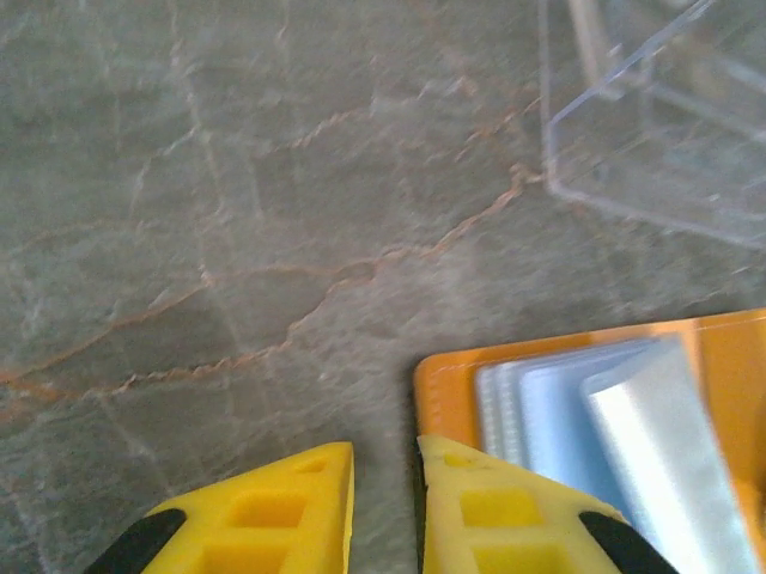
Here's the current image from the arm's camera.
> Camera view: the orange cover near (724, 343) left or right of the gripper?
Right
